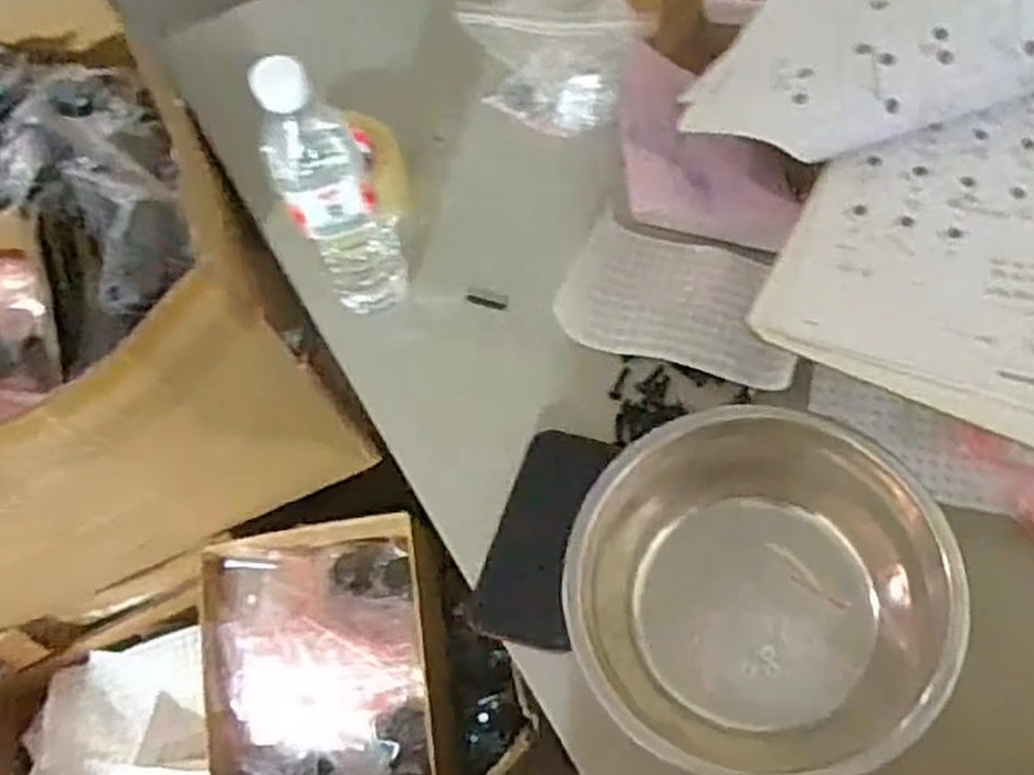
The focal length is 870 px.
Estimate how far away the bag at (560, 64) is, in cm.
81.9
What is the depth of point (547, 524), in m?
0.638
